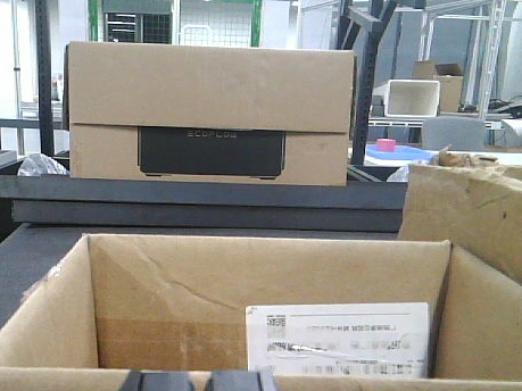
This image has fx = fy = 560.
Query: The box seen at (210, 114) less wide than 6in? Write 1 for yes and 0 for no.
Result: 0
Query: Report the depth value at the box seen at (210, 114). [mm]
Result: Roughly 950mm.
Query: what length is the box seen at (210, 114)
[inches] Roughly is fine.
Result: Roughly 19in.
